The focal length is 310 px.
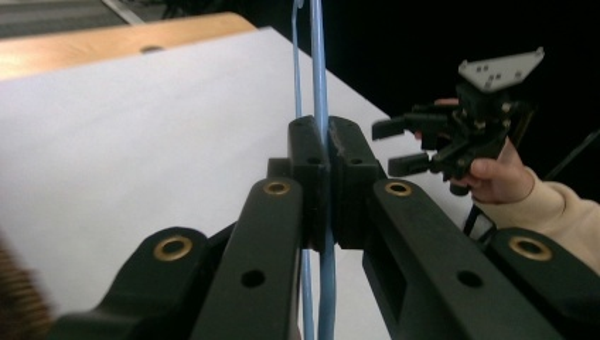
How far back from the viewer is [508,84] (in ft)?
0.945

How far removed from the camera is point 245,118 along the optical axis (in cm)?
42.5

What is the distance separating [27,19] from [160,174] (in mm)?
1584

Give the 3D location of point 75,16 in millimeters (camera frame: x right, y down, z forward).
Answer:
(-1076, -738, 1461)

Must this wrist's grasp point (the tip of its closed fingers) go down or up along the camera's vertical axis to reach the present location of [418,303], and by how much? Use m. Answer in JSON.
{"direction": "down", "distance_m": 0.030}

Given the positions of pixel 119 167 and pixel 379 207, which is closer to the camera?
pixel 379 207

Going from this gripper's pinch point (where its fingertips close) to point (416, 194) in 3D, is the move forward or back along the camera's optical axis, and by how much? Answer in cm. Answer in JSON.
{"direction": "back", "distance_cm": 3.0}

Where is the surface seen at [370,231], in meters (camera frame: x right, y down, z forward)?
(0.020, 0.017, 0.087)

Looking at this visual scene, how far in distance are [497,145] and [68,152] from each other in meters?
0.428

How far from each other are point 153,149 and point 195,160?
4.6cm

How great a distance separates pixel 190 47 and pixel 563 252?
0.525 metres

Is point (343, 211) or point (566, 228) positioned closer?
point (343, 211)

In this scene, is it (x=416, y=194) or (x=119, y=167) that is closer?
(x=416, y=194)

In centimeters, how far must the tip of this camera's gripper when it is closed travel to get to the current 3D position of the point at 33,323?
13.2

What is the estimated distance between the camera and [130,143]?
0.330 metres

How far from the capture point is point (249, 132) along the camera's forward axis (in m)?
0.409

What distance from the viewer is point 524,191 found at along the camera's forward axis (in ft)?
1.131

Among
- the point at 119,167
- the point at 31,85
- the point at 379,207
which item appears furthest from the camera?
the point at 31,85

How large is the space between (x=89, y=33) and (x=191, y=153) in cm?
27.8

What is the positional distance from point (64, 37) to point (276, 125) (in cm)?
31.9

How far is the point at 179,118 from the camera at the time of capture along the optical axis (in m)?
0.379

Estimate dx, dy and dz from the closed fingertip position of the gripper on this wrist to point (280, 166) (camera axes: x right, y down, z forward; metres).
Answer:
(-0.011, 0.003, -0.007)

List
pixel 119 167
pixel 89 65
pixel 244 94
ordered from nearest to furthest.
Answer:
1. pixel 119 167
2. pixel 89 65
3. pixel 244 94

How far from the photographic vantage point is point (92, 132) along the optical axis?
321 millimetres

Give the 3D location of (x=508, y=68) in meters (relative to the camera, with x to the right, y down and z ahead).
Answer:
(0.196, -0.095, 0.286)

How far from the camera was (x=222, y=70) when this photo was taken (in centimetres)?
47.9

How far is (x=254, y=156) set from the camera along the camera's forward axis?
38.4 centimetres
